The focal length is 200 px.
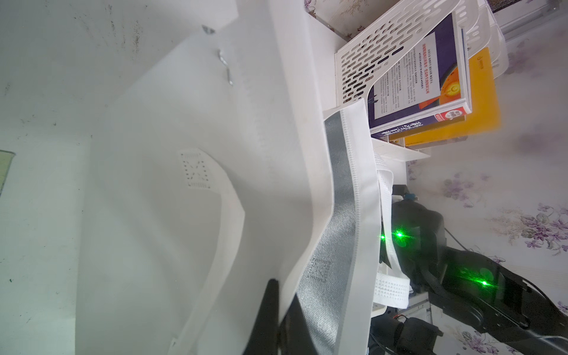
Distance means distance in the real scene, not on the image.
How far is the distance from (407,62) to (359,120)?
36.3 centimetres

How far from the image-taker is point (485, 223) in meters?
0.622

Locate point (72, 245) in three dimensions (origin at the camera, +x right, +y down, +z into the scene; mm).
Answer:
(-258, 82, 246)

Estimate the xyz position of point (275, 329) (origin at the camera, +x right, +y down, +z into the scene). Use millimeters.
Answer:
(-2, 47, 65)

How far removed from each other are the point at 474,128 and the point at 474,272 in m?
0.396

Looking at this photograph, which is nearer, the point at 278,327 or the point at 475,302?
the point at 278,327

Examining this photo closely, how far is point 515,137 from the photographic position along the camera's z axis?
0.587 m

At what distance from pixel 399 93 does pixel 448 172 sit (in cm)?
46.6

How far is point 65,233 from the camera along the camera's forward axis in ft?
0.800

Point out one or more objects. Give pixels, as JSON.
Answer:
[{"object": "foil", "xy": [335, 239]}]

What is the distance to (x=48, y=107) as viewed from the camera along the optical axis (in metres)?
0.249

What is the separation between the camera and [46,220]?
9.32 inches

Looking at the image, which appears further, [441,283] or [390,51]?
[390,51]

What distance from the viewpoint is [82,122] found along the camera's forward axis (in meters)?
0.264

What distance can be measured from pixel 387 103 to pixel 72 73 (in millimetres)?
553

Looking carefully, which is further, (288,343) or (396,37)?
(396,37)

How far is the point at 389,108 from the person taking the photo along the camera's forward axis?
0.445 m

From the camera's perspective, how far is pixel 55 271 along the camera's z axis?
23.6 cm
